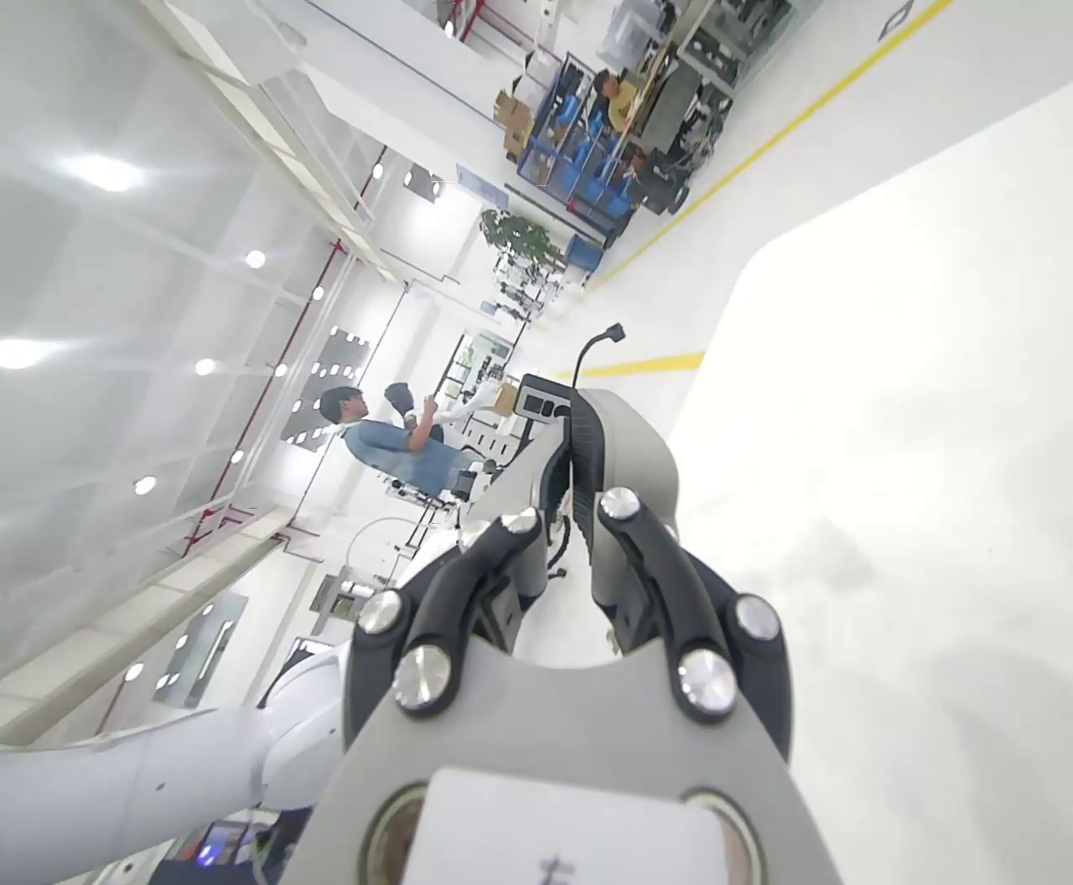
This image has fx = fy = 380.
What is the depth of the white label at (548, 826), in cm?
4.7
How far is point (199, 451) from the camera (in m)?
5.084
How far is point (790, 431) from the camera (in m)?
0.374
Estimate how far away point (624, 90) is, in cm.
343.2
